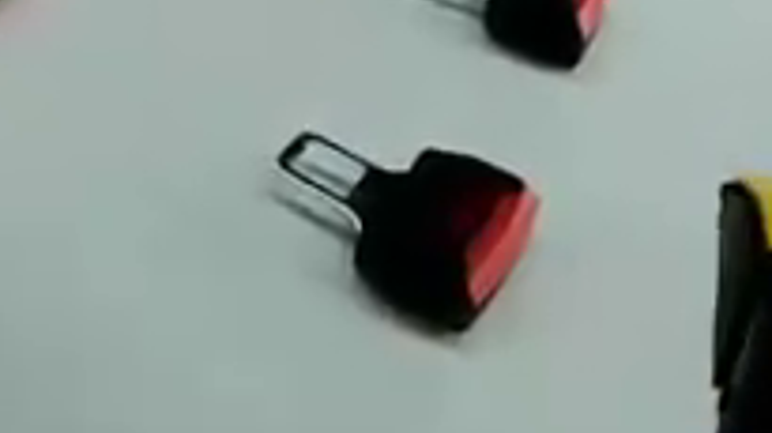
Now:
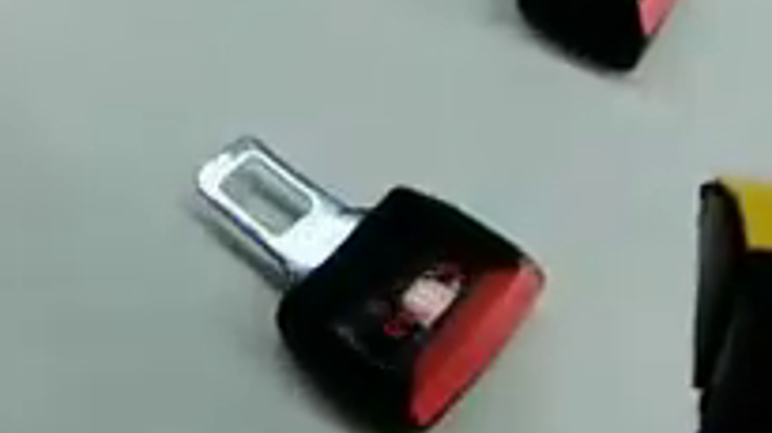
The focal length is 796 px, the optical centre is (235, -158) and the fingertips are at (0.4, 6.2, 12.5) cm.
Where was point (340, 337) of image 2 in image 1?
[400, 263]
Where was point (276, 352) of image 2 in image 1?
[351, 281]
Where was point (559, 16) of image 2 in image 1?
[518, 33]
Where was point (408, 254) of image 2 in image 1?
[442, 195]
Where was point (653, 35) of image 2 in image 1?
[589, 42]
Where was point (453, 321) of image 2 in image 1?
[483, 239]
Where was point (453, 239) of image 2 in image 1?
[475, 179]
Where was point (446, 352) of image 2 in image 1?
[480, 261]
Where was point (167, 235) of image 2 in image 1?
[246, 207]
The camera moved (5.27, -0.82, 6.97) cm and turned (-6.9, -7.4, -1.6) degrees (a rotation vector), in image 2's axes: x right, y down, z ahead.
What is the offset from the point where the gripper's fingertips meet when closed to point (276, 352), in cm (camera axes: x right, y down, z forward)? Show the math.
Match in image 1: (351, 281)
Lens distortion: large, but it has little effect on this depth
Without the rotation = (351, 281) rotated by (6.9, 7.4, 1.6) degrees = (438, 177)
Parallax in y = 177 - 352 = -175 px
Pixels from centre = 177 - (-158) = 335 px
Depth = (focal length * move down - pixels from centre * move ahead) / parallax = (796 * (-0.82) - 335 * 6.97) / (-175) = (-652.72 - 2334.95) / (-175) = -2987.67 / (-175) = 17.1 cm
Right of the camera ≈ 1.0 cm
Down from the camera ≈ 12.9 cm
Offset = (right, down, depth) - fingertips = (1.0, 12.9, 17.1) - (0.4, 6.2, 12.5) = (0.6, 6.7, 4.6) cm
Between the fingers? no
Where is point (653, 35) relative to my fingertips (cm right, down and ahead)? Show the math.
Match in image 1: (589, 42)
Lens distortion: large, but it has little effect on this depth
Without the rotation = (589, 42) rotated by (6.9, 7.4, 1.6) degrees = (705, -36)
Parallax in y = -36 - 35 = -71 px
Pixels from centre = -36 - (-158) = 122 px
Depth = (focal length * move down - pixels from centre * move ahead) / parallax = (796 * (-0.82) - 122 * 6.97) / (-71) = (-652.72 - 850.34) / (-71) = -1503.06 / (-71) = 21.2 cm
Right of the camera ≈ 12.6 cm
Down from the camera ≈ 5.8 cm
Offset = (right, down, depth) - fingertips = (12.6, 5.8, 21.2) - (0.4, 6.2, 12.5) = (12.2, -0.4, 8.7) cm
Between the fingers? no
